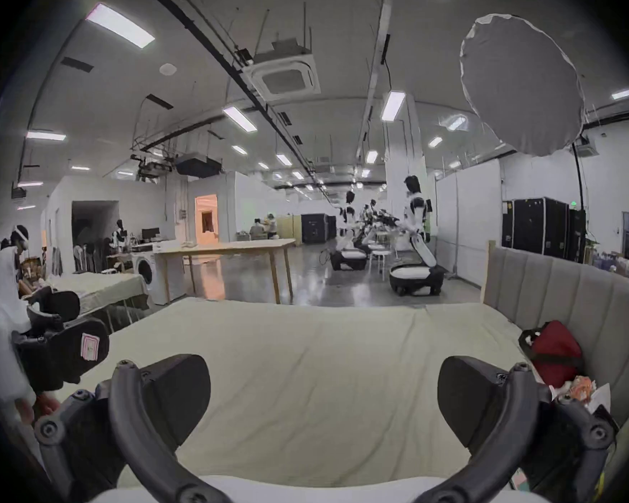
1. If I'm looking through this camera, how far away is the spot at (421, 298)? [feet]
7.3
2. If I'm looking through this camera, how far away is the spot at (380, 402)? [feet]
1.4
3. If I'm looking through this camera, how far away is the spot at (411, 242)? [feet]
7.9
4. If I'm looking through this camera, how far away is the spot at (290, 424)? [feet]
1.2
